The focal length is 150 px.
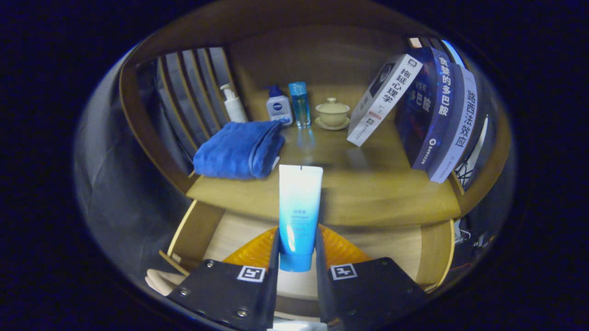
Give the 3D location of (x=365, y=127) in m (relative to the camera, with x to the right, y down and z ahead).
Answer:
(0.126, -0.095, 0.255)

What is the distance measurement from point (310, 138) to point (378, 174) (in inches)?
7.01

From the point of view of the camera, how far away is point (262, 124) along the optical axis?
0.994 ft

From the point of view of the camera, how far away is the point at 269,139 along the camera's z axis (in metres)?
0.264

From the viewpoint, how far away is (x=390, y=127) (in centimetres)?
34.1

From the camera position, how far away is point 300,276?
22.3cm

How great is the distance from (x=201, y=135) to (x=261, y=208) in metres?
0.247

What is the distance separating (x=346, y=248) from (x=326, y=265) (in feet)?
0.084

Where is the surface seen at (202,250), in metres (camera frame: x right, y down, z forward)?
(-0.233, 0.221, 0.262)

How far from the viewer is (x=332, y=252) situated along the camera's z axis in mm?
85

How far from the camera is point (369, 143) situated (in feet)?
0.980

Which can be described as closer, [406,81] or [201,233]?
[406,81]

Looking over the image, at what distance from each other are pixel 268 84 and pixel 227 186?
34.5cm

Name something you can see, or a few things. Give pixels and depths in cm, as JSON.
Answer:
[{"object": "open wooden drawer", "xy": [198, 230], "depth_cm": 25.7}, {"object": "orange ribbed dish", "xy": [257, 250], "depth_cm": 8.8}, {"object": "white-and-blue plastic squeeze tube", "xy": [299, 216], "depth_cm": 12.0}]

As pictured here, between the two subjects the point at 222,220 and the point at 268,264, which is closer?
the point at 268,264

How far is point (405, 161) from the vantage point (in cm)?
24.2

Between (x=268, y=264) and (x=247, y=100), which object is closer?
(x=268, y=264)

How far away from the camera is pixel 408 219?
162 mm
